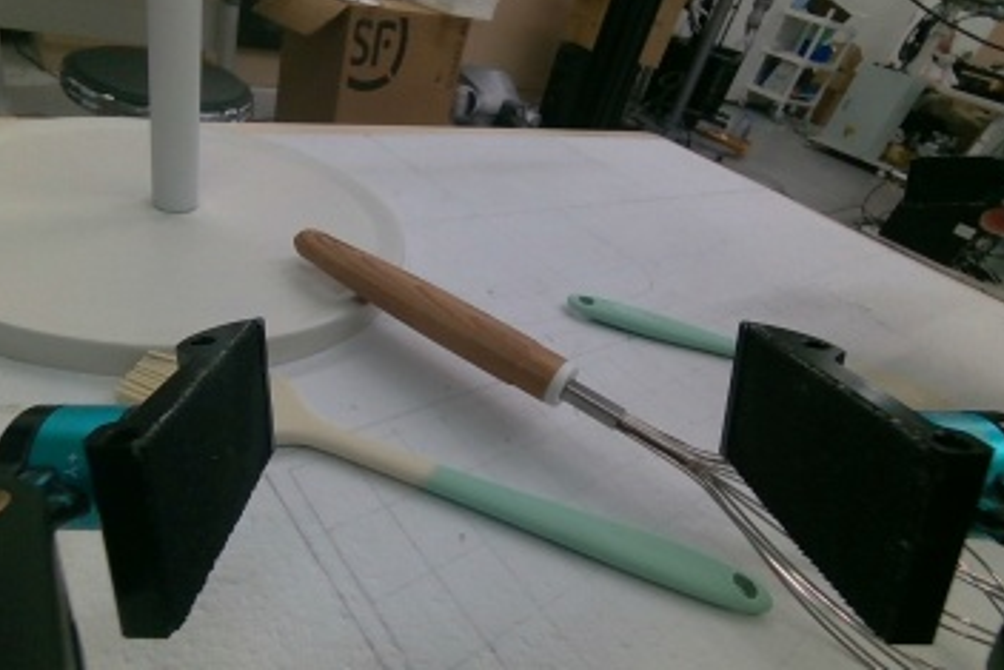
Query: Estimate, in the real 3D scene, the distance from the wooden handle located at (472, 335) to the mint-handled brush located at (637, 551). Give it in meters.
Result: 0.085 meters.
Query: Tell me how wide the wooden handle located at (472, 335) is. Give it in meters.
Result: 0.016 meters.
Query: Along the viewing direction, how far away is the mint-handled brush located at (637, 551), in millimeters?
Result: 183 millimeters.
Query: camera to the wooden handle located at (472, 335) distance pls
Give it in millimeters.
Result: 213 millimeters.
